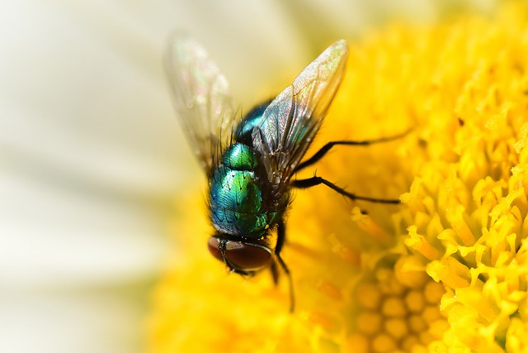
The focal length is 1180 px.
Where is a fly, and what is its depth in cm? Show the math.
Location: (255, 150)
Endpoints: (198, 44), (292, 309)
Apparent size = √((292 - 198)² + (309 - 44)²) = 281 px
Actual size ≈ 1.2 cm
Depth = focal length × actual size / apparent size = 1180 × 1.2 / 281 = 5.0 cm
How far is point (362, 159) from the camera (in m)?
0.055
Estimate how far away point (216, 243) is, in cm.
5.1
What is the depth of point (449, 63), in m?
0.056
